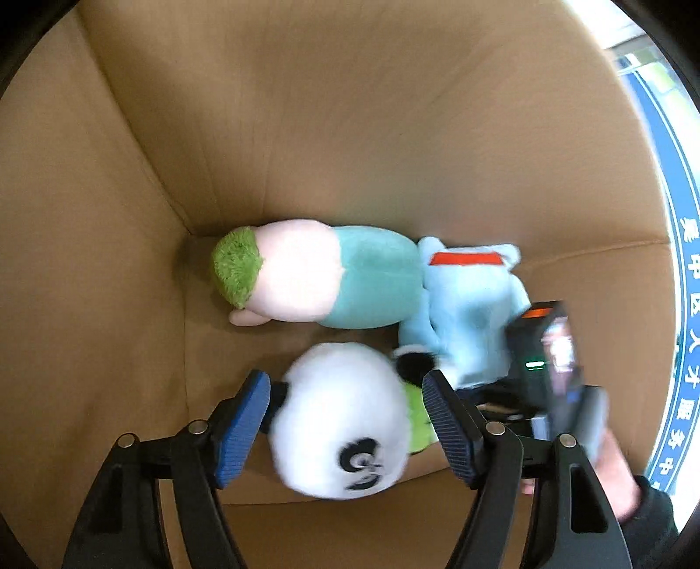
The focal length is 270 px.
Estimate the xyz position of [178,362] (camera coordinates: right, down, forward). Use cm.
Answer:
(-16.2, 6.1, 21.6)

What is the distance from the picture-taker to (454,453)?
0.076m

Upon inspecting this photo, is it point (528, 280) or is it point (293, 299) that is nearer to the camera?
point (293, 299)

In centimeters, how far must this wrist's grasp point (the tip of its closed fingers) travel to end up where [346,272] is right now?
9.2

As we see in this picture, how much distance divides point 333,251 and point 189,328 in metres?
0.164

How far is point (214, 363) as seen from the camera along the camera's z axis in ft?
0.784

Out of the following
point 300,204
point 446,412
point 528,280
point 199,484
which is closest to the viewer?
point 199,484

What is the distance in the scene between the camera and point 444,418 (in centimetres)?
8.8

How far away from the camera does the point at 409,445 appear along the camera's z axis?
20.0cm

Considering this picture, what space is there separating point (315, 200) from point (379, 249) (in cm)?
6.3

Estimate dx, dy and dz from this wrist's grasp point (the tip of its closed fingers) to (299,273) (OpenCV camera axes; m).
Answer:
(-0.035, -0.053, 0.063)

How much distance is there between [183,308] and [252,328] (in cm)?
7.4

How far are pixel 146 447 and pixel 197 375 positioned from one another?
19.0cm

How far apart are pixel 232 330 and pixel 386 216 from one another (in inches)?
7.04

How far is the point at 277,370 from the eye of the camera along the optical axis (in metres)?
0.254

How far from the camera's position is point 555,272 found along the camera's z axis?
0.272 meters

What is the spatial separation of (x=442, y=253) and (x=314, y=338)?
0.490 feet

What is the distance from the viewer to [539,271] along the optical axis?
0.293m

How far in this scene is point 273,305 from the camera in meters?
0.196

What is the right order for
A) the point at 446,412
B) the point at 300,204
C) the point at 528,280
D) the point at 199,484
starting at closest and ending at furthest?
the point at 199,484 < the point at 446,412 < the point at 300,204 < the point at 528,280

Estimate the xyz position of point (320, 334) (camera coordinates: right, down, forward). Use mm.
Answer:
(-28, 36, 267)

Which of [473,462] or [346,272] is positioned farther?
[346,272]

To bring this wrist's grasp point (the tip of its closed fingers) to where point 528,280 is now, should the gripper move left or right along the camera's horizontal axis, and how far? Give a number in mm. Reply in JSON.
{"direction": "right", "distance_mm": 245}

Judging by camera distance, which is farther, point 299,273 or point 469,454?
point 299,273

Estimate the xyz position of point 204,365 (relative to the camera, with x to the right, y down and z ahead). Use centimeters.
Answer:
(-14.3, 6.6, 23.6)

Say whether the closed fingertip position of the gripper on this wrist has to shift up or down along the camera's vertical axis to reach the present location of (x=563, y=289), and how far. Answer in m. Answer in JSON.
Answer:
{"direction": "up", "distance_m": 0.046}

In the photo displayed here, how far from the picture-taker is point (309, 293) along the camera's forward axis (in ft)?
0.654
